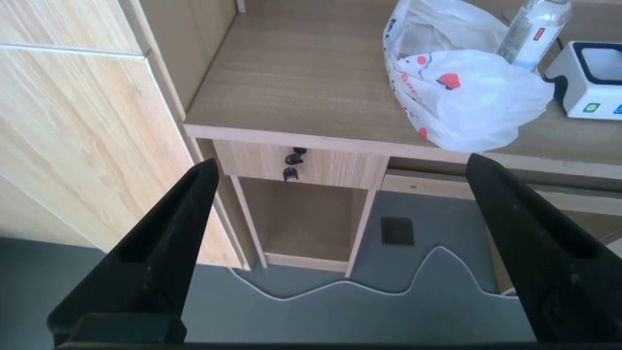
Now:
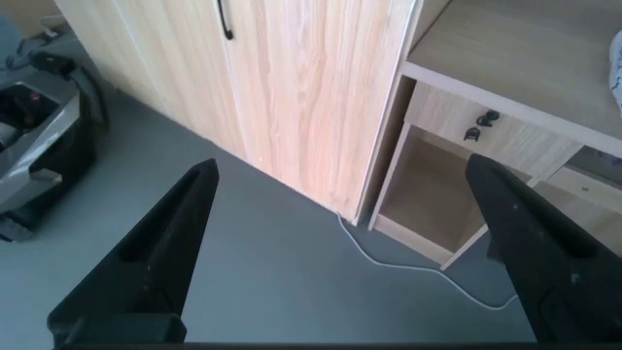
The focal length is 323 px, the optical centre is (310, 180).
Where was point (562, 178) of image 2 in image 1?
[391, 183]
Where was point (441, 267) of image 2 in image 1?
[346, 275]
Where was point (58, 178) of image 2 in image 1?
out of view
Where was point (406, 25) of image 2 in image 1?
[159, 90]
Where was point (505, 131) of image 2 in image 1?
[320, 161]
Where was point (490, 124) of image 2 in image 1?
[300, 160]
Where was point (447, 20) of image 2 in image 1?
[227, 55]
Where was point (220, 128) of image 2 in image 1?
[47, 230]
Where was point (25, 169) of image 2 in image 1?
out of view
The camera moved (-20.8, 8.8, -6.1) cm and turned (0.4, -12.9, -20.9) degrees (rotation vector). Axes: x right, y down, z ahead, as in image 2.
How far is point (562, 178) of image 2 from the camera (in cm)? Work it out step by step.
In image 1: (391, 183)
Lens distortion: small
Corrected for the turn = (391, 183) rotated by (-0.4, 12.9, 20.9) degrees = (465, 231)
Shift in x = 465 - 562 = -97 px
Pixels from centre = 465 - 310 = 155 px
Depth = (focal length * move right - pixels from centre * move ahead) / shift = (323 * (-20.8) - 155 * (-6.1)) / (-97) = (-6718.4 - (-945.5)) / (-97) = -5772.9 / (-97) = 59.5 cm
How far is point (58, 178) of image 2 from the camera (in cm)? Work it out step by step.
In image 1: out of view, so can't triangulate
Estimated depth ≈ 106.1 cm
